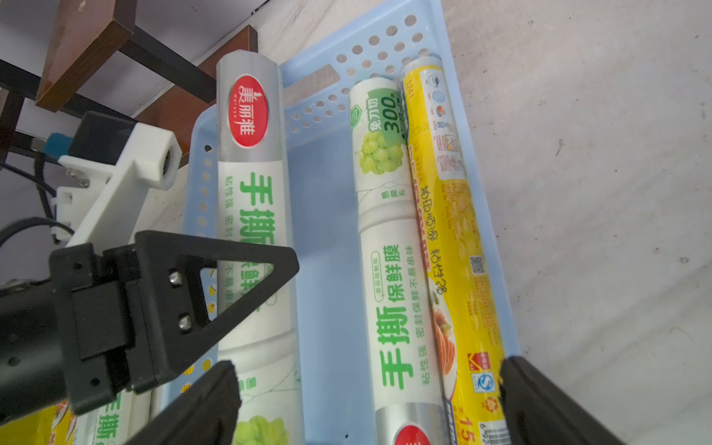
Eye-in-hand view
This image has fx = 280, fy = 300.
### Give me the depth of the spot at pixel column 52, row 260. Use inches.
5.3

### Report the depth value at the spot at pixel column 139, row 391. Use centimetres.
13.1

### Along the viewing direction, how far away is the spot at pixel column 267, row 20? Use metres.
0.419

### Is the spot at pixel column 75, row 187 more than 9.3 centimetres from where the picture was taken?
yes

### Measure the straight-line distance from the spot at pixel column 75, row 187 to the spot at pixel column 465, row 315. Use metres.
0.246

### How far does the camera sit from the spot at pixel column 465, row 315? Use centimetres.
16.9

